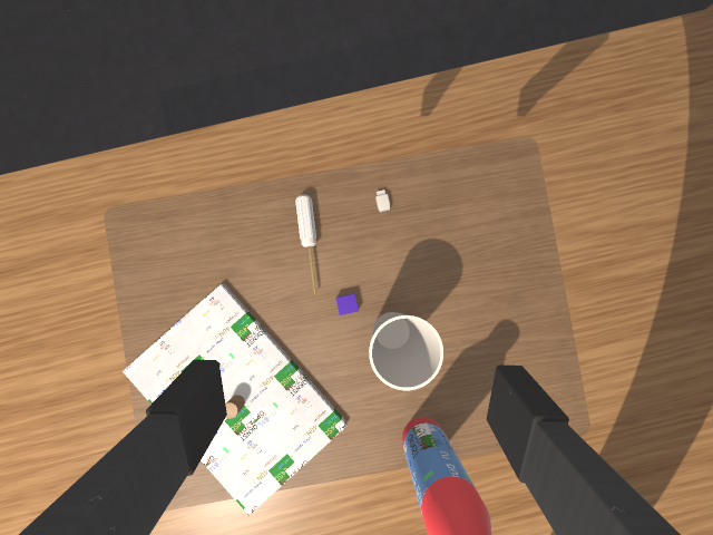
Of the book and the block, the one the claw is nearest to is the block.
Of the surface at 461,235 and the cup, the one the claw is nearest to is the cup.
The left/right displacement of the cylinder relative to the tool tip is 0.151 m to the left.
